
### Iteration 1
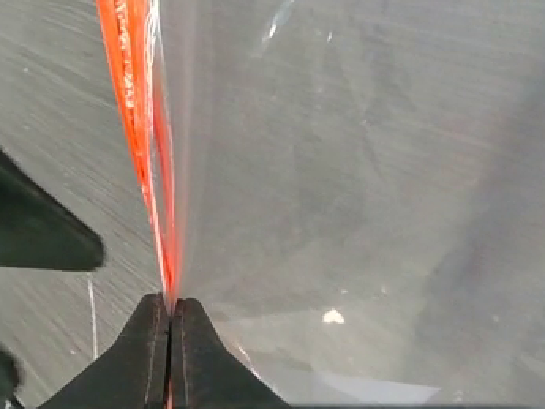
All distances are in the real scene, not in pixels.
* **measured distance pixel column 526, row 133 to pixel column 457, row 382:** 0.096 metres
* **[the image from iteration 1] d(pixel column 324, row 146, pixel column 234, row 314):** 0.095 metres
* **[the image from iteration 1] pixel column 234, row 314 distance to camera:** 0.314 metres

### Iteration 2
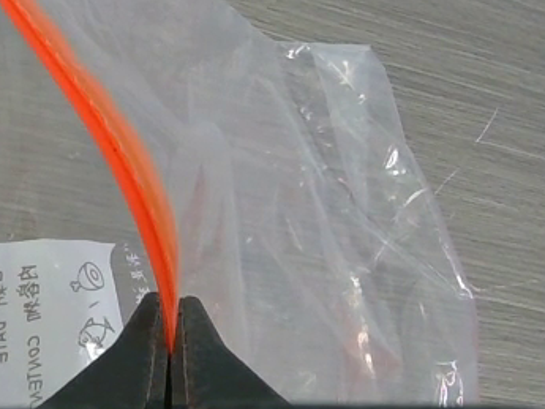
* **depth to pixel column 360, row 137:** 0.349 metres
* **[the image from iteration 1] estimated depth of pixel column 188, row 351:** 0.104 metres

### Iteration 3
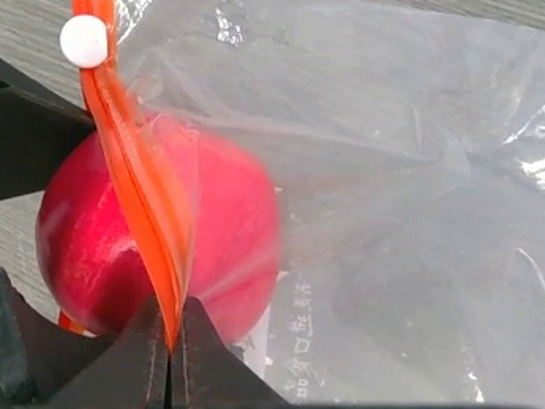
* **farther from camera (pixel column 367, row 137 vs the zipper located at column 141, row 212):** pixel column 367, row 137

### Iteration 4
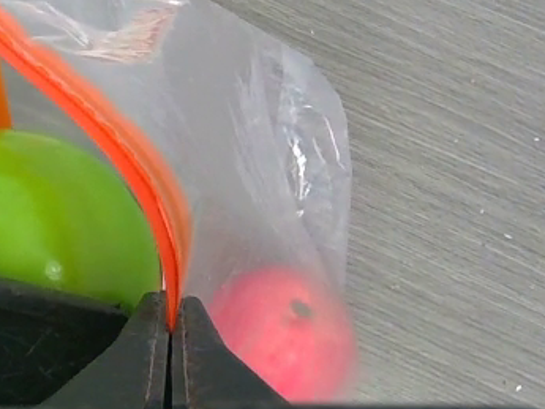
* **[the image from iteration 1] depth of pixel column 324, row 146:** 0.291 metres

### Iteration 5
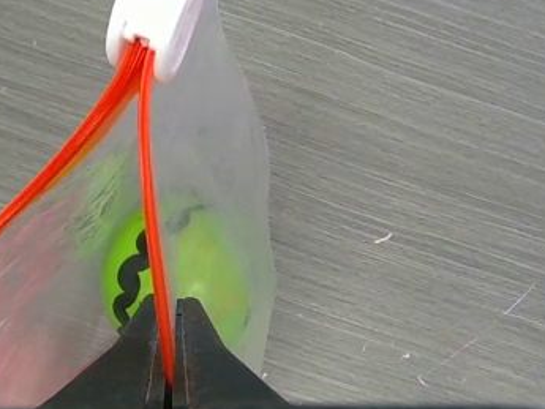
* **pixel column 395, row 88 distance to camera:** 0.421 metres

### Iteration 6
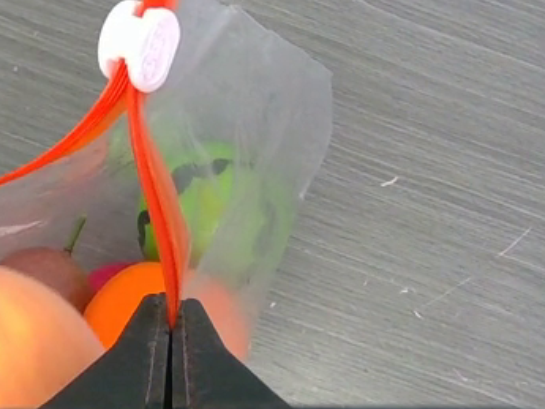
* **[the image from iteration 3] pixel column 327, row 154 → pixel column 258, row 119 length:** 0.040 metres
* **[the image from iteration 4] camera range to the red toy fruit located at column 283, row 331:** 0.359 metres
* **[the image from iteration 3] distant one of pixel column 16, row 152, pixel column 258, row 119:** pixel column 258, row 119
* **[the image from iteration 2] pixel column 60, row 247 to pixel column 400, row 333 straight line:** 0.181 metres
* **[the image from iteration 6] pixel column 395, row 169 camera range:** 0.429 metres
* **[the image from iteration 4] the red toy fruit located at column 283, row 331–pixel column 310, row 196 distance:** 0.084 metres
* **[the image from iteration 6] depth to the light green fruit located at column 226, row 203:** 0.408 metres
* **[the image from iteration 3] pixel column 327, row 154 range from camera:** 0.317 metres
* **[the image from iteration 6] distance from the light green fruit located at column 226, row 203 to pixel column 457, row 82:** 0.175 metres
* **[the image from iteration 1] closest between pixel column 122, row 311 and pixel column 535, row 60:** pixel column 535, row 60
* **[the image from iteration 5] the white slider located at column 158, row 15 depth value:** 0.099 metres
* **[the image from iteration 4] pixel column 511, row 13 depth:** 0.426 metres
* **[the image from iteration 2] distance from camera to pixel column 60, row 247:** 0.272 metres
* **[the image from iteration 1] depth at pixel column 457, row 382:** 0.246 metres
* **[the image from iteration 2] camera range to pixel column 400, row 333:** 0.335 metres
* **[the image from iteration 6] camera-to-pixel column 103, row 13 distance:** 0.408 metres
